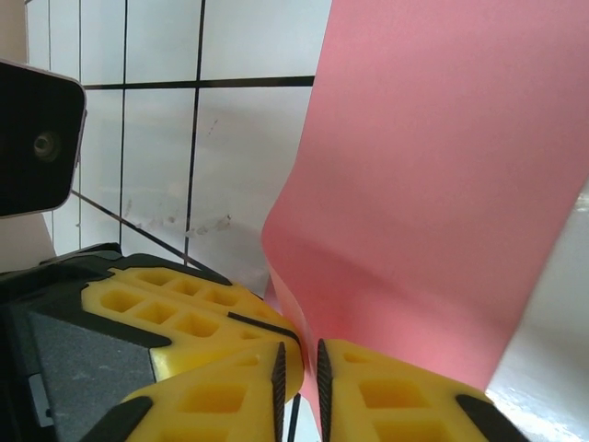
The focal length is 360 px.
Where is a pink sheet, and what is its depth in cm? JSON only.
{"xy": [418, 215], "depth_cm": 11.7}
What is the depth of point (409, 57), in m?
0.115
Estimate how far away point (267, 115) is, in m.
0.162
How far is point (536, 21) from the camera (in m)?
0.092
